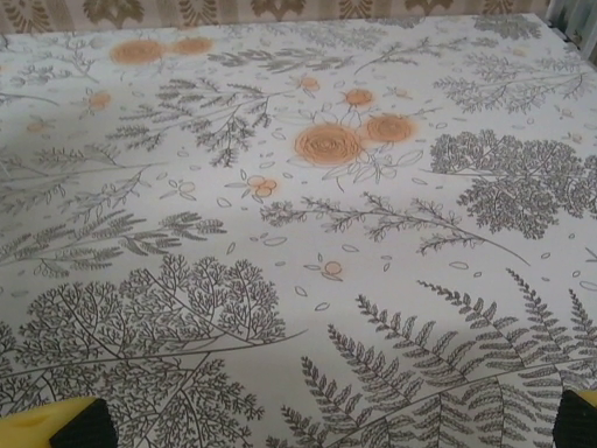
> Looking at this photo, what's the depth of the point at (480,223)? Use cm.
23 cm
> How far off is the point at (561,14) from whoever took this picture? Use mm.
420 mm
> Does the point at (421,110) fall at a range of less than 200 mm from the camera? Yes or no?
No
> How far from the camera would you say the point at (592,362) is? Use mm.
173 mm
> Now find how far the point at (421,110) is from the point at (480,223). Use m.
0.10 m
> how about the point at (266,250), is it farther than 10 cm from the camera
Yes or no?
Yes
